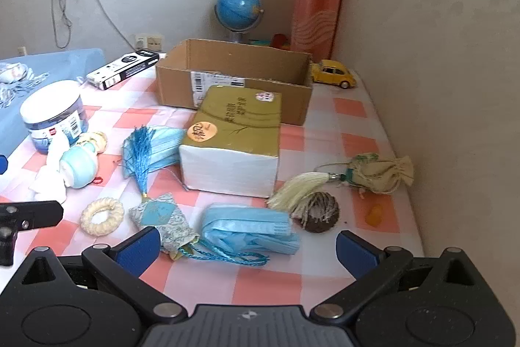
- Reading the image line by line, starting at the top like a page of text, which of the silky blue tassel seen at (x=141, y=154) or the yellow toy car comes earlier?
= the yellow toy car
- In this photo, which edge of the blue brocade sachet seen at (x=165, y=217) faces toward the rough brown fibre ball: right or left?
= right
- From the camera's perspective, is 'to the left of the blue brocade sachet seen at (x=165, y=217)' a wrong description of where the glossy blue ceramic jar is?
= no
- Which edge should a side-to-side scan start from, right or left, if the glossy blue ceramic jar is meant to come after the beige drawstring pouch?
= right
- If a cord tied at the lens exactly reached the blue brocade sachet seen at (x=165, y=217), would it be too short for the yellow toy car?
= yes
- Sorting by position in the frame with the lowest in the image listed first, which of the beige drawstring pouch or the yellow toy car comes first?
= the beige drawstring pouch
